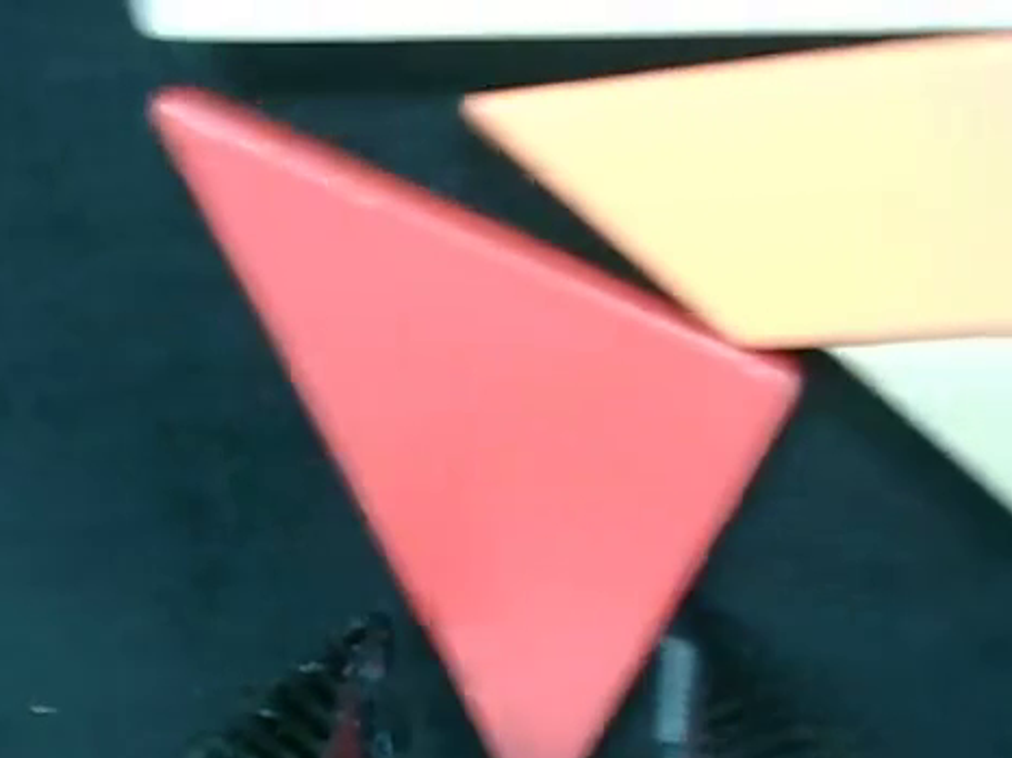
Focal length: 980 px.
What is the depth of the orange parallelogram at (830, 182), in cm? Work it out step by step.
Actual size: about 2.7 cm
Edge pixels: (823, 51), (839, 341)
Apparent size = sqrt((839 - 823)^2 + (341 - 51)^2) = 290 px
Depth = focal length * actual size / apparent size = 980 * 2.7 / 290 = 9.1 cm
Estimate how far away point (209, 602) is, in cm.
13.8
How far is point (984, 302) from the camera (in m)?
0.09
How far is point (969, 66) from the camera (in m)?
0.09
